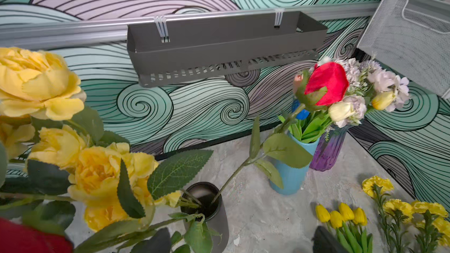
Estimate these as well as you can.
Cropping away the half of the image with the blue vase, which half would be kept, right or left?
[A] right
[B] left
[B] left
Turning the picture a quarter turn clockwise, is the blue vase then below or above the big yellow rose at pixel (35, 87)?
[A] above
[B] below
[B] below
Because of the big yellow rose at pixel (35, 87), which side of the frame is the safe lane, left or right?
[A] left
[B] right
[B] right
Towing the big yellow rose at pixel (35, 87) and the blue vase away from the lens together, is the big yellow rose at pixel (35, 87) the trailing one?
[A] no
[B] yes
[B] yes
